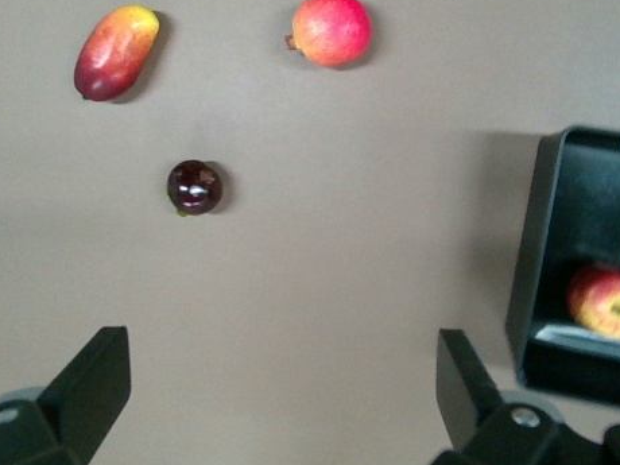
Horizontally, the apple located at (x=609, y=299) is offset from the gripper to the right.
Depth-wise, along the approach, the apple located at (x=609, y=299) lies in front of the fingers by 311 mm.
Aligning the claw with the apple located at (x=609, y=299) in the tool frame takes 283 mm right and 97 mm down.
